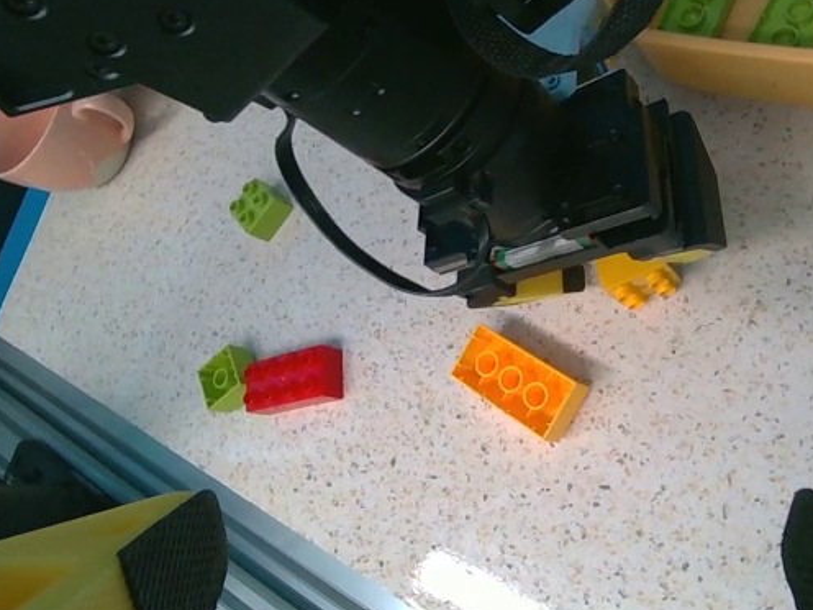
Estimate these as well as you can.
**If we keep only the pixel columns to the right of the oblong orange brick at pixel x=522, y=382's center, is the lone green brick at pixel x=263, y=209's center kept?
A: yes
B: no**
B

**To crop this photo so the lone green brick at pixel x=263, y=209 stays in but the oblong orange brick at pixel x=522, y=382 is cut off, which side should I trim from, right or left?
A: right
B: left**
A

**To get closer to the red brick at pixel x=295, y=379, which way should the gripper slide sideways in the camera's view, left or right?
A: left
B: right**
A

